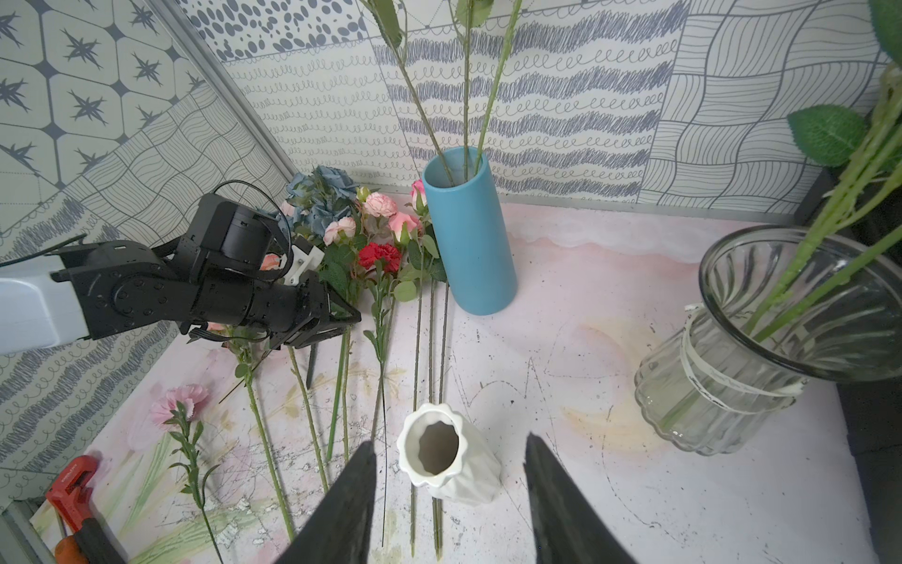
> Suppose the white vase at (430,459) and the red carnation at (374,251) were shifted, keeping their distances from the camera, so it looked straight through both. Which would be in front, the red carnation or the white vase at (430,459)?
the white vase
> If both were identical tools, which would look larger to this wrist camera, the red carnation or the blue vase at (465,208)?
the blue vase
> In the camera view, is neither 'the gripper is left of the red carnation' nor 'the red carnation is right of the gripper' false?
no
